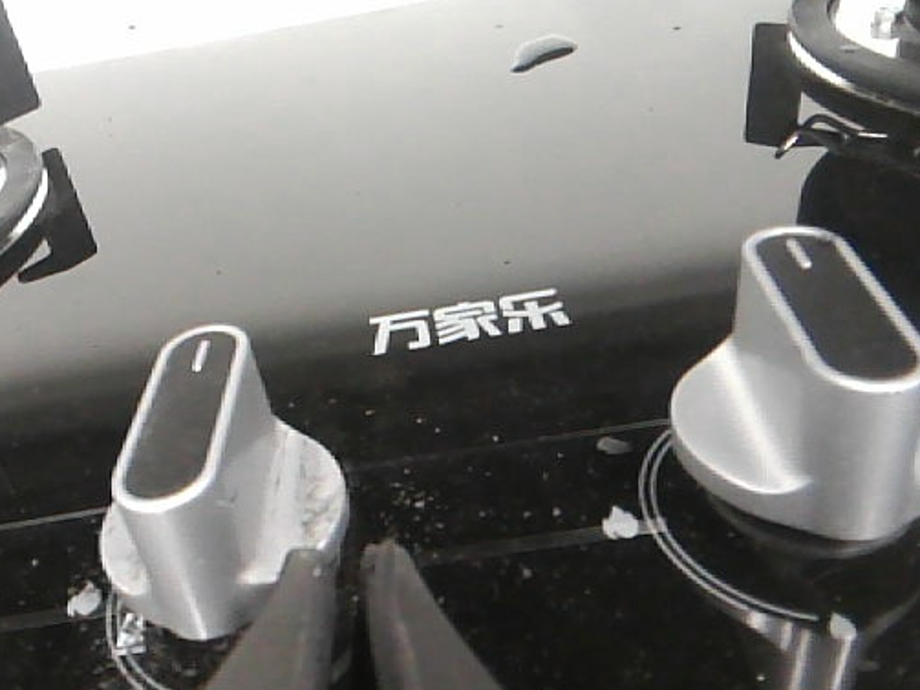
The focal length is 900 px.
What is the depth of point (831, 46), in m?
0.29
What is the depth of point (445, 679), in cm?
7.3
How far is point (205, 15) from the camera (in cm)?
52.9
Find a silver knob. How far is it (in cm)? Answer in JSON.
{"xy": [222, 489], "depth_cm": 13.5}
